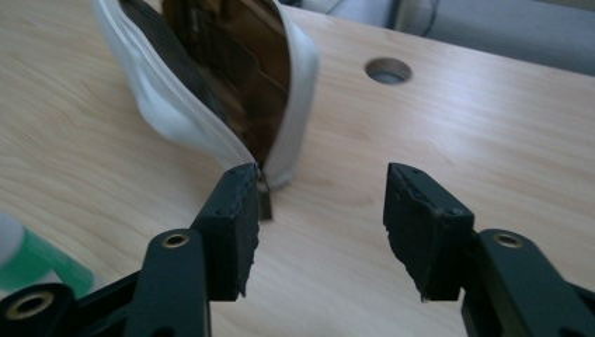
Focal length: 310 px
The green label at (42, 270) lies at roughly 14 cm from the camera.
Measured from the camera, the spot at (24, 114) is 28 cm away.
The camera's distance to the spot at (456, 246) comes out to 7 cm.
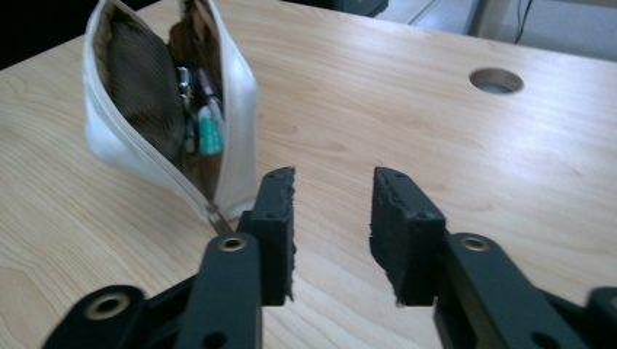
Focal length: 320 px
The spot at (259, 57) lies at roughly 39 cm from the camera.
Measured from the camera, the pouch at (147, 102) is 21 cm away.
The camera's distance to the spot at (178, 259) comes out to 21 cm.
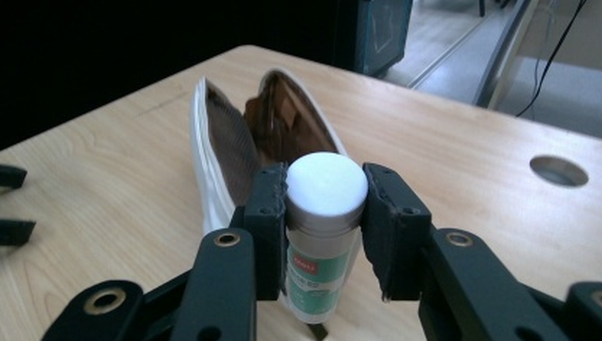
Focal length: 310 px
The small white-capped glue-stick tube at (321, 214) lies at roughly 9 cm from the camera.
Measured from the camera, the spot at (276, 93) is 31 cm away.
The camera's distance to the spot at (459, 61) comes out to 204 cm.
